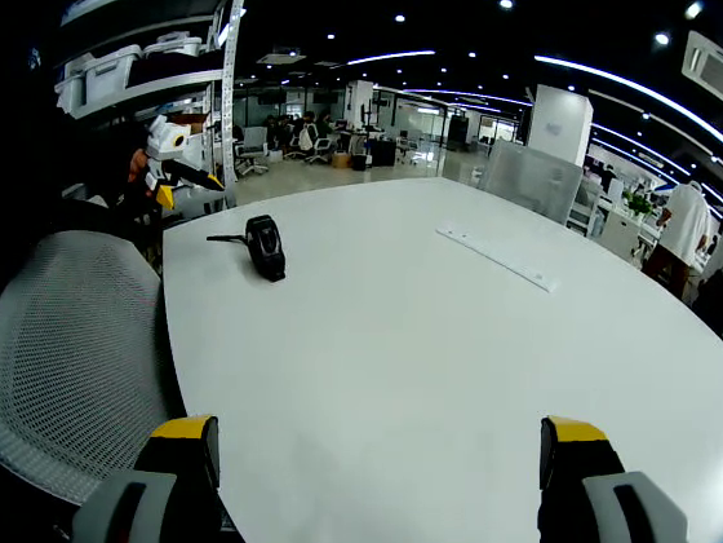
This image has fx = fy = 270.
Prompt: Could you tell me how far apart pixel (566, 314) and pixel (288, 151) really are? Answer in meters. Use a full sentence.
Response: The actual distance between pixel (566, 314) and pixel (288, 151) is close to 5.81 meters.

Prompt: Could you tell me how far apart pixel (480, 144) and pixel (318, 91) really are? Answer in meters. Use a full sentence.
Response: The actual distance between pixel (480, 144) and pixel (318, 91) is close to 4.13 meters.

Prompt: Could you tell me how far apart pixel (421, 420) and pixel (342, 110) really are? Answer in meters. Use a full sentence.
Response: The actual distance between pixel (421, 420) and pixel (342, 110) is close to 7.18 meters.

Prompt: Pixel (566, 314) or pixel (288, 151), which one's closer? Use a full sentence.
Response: When pixel (288, 151) and pixel (566, 314) are compared by distance to the camera, the closer is pixel (566, 314).

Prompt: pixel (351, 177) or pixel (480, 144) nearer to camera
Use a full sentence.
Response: Checking pixel (351, 177) against pixel (480, 144), the one with less depth is pixel (351, 177).

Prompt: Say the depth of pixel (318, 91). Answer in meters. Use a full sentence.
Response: From the viewpoint of this photo, pixel (318, 91) is 5.74 meters away.

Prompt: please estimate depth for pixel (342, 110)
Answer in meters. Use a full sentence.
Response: In camera coordinates, pixel (342, 110) has a depth of 6.03 meters.

